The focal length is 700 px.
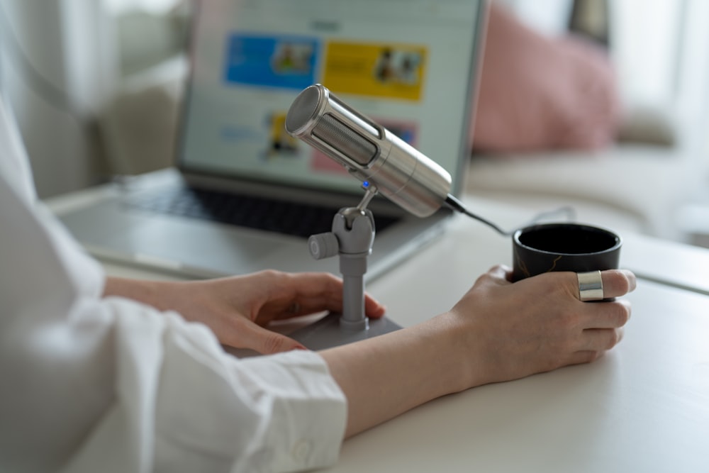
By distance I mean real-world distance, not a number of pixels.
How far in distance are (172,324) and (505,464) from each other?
0.23 metres

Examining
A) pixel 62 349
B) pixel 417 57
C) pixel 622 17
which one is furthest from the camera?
pixel 622 17

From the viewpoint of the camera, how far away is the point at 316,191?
3.32ft

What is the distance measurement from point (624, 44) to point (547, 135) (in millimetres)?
1146

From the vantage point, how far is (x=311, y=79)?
1.02 metres

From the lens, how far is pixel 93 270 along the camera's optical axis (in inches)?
15.7

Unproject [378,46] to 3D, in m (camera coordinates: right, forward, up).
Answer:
(0.03, 0.97, 0.27)

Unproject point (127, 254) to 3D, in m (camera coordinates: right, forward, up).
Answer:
(-0.26, 0.81, -0.02)

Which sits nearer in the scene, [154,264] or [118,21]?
[154,264]

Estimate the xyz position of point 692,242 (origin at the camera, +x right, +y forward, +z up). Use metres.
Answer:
(1.01, 2.09, -0.02)

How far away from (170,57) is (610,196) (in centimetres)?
128

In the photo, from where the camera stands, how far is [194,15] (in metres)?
1.10

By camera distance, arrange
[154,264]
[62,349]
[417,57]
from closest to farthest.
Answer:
[62,349] < [154,264] < [417,57]

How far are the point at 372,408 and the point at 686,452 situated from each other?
0.21 m

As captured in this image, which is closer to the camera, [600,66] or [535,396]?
[535,396]

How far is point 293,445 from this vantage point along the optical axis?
44 centimetres

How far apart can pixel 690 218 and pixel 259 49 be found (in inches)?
76.1

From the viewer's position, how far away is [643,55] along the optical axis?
9.29 feet

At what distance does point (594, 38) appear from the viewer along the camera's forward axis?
2979 mm

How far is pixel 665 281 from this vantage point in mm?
755

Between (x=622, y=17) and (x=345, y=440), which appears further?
(x=622, y=17)

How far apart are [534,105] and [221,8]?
1102 mm

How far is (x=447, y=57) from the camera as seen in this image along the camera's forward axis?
932 mm
